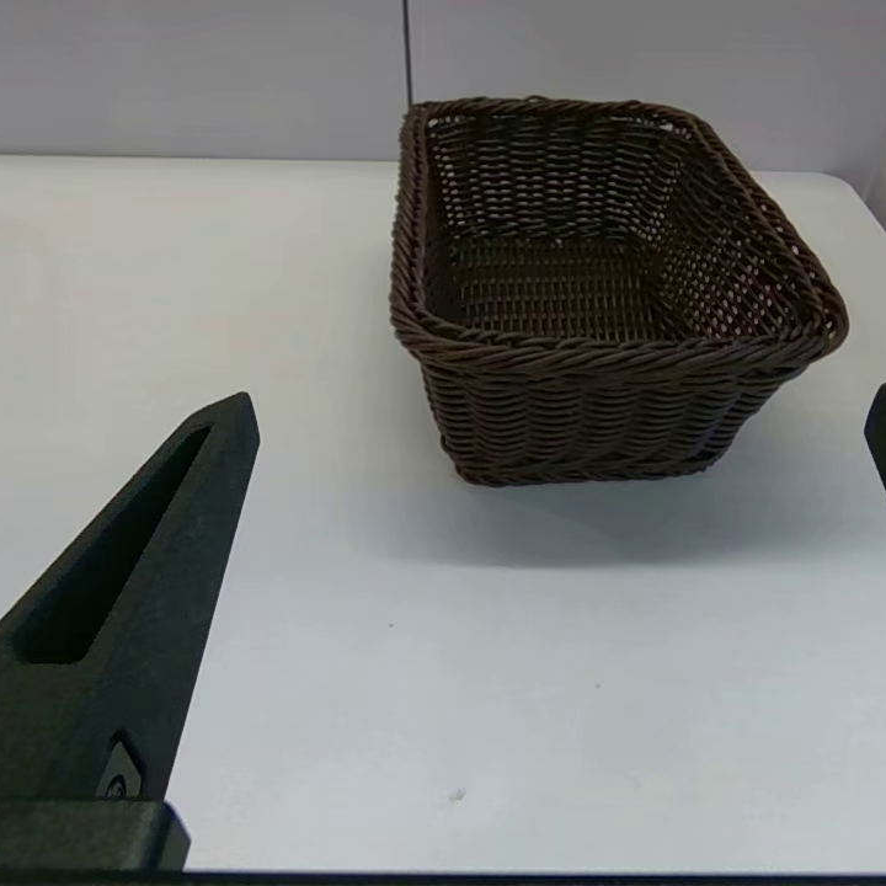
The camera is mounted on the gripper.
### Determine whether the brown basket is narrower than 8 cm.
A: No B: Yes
A: No

